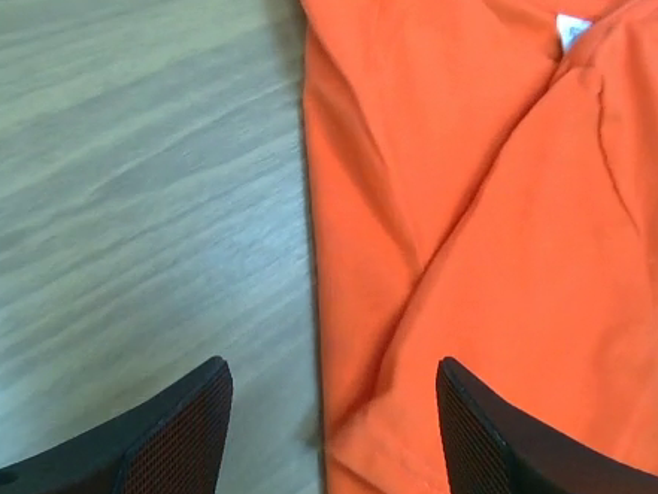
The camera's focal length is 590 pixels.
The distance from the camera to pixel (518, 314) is 237 mm.
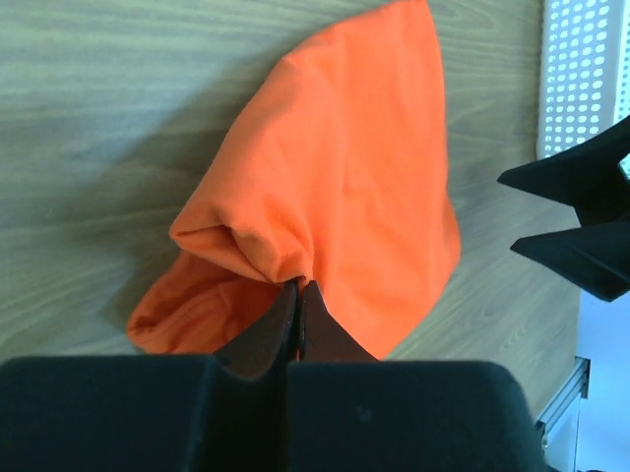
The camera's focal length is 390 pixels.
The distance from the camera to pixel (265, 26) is 215 mm.
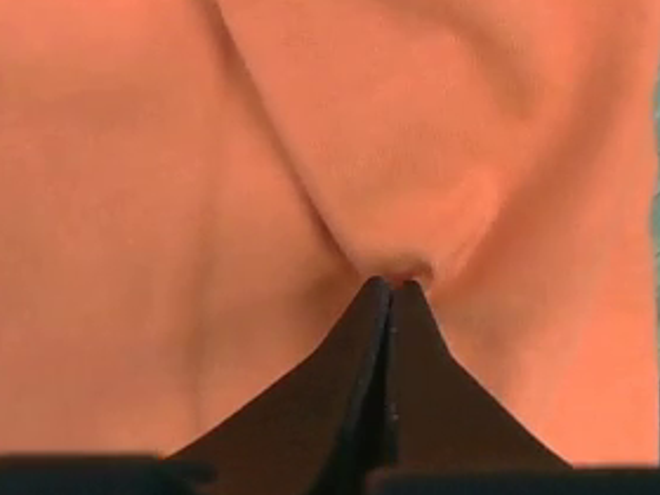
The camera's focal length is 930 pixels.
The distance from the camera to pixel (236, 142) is 149 mm.
